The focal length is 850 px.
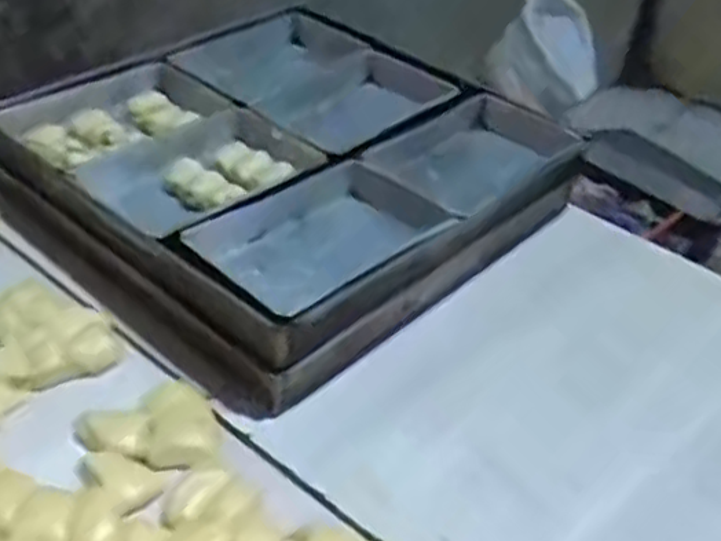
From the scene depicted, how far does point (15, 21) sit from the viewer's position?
140.3 cm

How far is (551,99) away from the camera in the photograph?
9.075ft

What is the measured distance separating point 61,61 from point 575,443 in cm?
118.3

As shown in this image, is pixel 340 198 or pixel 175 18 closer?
pixel 340 198

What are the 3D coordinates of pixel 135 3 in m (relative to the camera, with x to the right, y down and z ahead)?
(-0.419, -0.497, 1.570)

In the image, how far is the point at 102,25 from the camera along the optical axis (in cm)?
153.1

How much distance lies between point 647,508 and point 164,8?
1.310 meters

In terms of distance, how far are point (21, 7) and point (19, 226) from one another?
671mm

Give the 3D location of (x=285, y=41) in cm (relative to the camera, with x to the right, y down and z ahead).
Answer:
(-10.0, -30.5, 112.5)

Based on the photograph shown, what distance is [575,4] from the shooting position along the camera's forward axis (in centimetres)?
270.6

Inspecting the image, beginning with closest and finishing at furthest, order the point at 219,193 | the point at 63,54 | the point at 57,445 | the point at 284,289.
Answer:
the point at 57,445 → the point at 284,289 → the point at 219,193 → the point at 63,54

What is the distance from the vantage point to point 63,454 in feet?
2.181

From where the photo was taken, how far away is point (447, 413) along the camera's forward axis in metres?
0.726

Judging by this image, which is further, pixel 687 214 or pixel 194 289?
pixel 687 214

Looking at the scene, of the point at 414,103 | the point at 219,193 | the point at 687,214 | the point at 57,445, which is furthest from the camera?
the point at 687,214

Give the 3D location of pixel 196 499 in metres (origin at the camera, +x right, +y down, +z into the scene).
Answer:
(-0.118, 0.164, 0.610)

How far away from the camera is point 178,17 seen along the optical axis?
1.621 metres

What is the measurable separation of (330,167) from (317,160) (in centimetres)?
1.8

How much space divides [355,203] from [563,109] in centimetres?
207.7

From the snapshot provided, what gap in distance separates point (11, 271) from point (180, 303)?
20.9 cm

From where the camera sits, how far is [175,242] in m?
0.707

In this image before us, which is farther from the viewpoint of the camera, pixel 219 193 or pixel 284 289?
pixel 219 193

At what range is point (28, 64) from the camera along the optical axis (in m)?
1.448
